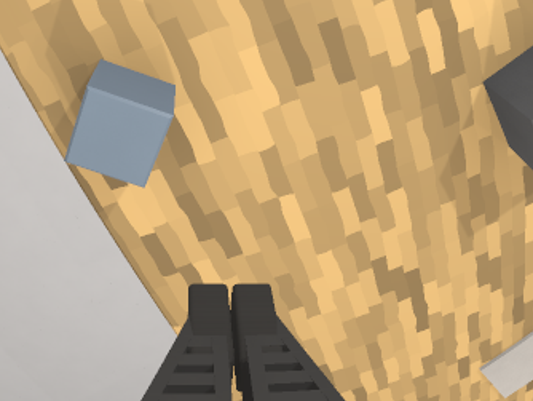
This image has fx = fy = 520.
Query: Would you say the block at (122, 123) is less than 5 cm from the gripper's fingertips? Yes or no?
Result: No.
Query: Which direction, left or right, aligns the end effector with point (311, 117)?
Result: right
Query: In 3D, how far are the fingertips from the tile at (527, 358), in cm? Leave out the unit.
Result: 38.0
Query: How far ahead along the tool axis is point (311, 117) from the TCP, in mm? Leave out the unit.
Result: 142
